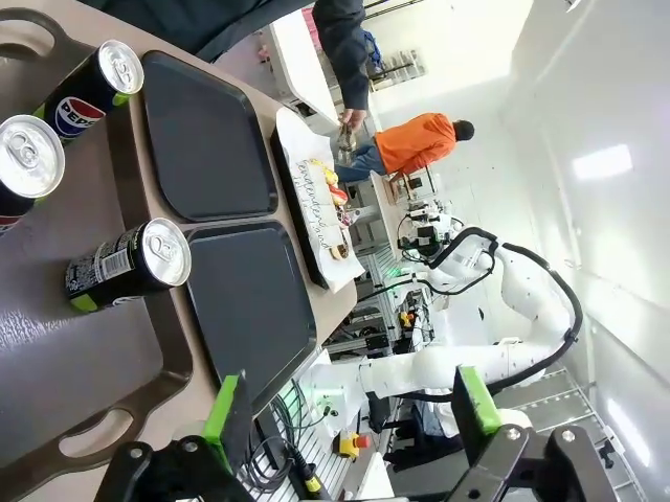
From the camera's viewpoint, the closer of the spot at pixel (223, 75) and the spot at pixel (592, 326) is the spot at pixel (223, 75).
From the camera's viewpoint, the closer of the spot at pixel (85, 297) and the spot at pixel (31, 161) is the spot at pixel (31, 161).
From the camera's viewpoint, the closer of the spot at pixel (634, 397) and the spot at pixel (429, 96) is the spot at pixel (634, 397).
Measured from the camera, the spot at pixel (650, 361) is 2.69m away.
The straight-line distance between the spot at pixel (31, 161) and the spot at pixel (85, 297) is 0.14m.
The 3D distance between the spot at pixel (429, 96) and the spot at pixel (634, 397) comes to 4.25m.
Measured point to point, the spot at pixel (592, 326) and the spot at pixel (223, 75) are 4.63m apart.
